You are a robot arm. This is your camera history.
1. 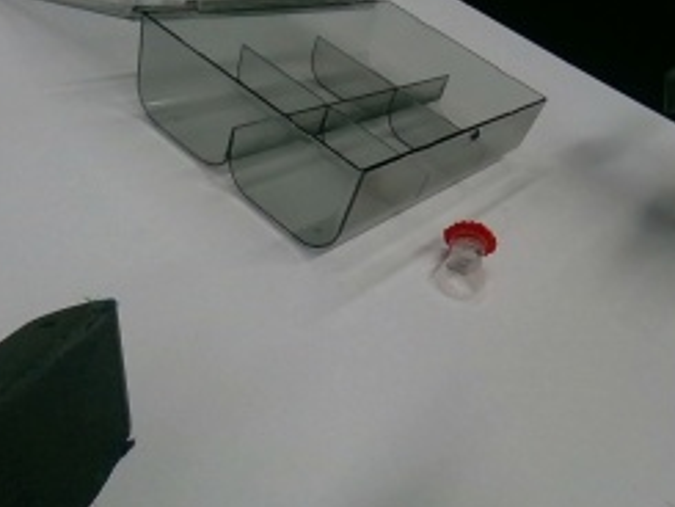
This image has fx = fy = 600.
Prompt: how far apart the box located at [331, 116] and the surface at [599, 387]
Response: 17.4 centimetres

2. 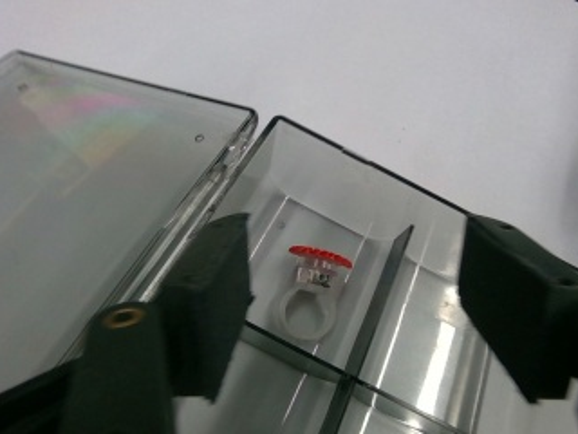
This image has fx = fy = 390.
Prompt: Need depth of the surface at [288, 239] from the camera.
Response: 16.4 centimetres

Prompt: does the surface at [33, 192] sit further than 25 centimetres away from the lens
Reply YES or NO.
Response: NO

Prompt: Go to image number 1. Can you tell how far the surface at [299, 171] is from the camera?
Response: 23.1 centimetres

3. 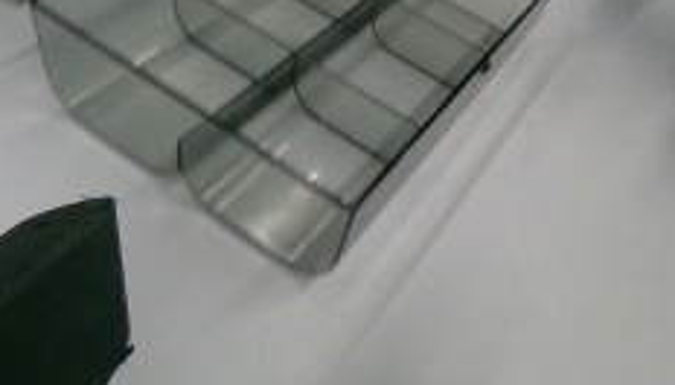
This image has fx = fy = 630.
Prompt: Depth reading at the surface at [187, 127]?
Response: 19.0 centimetres

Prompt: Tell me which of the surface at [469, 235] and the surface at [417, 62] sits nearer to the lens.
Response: The surface at [469, 235]

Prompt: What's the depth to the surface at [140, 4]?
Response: 24.4 centimetres

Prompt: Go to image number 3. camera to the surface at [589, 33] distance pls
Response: 33.2 centimetres

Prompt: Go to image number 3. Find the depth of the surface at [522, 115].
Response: 28.2 centimetres

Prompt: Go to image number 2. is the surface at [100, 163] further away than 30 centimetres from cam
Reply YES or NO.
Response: NO

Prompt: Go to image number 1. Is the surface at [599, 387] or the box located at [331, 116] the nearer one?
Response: The surface at [599, 387]

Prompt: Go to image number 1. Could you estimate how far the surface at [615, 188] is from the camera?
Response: 39.6 centimetres

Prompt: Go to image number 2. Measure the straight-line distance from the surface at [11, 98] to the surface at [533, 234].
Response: 24.5 centimetres

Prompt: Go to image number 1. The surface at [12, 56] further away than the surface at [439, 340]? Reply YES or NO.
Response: YES

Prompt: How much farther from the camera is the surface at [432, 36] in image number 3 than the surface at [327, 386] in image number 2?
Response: 13.6 centimetres

